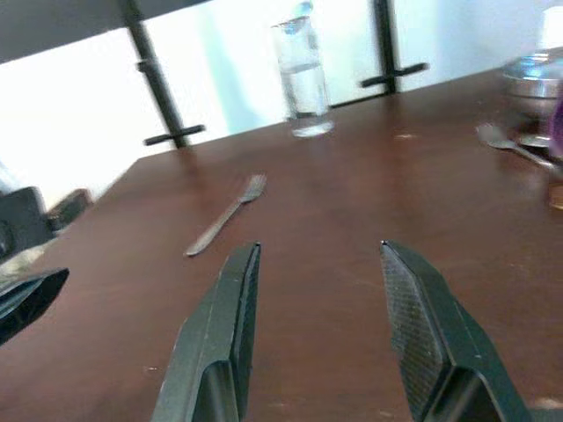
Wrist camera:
Question: How much further away from here is point 464,148 than point 303,234? Give it in cm.
Answer: 6.2

Question: how far is it point 172,408 to point 464,148
Give it in cm.
Answer: 46.0

Question: How far is point 285,184 beyond point 325,407 as seen from the camera? Give it in cm.
Answer: 28.9

Question: Point 396,193 to point 303,234, how far? Give it in cm.
Answer: 11.4

Question: Distance between point 285,184 and point 422,342 please
Give it in cm.
Answer: 42.6

Question: Tell which is farther away: point 396,193 or point 172,408.
Answer: point 396,193

Question: How far is point 422,342 from where the picture was taken? Give it in cm.
Answer: 7.7

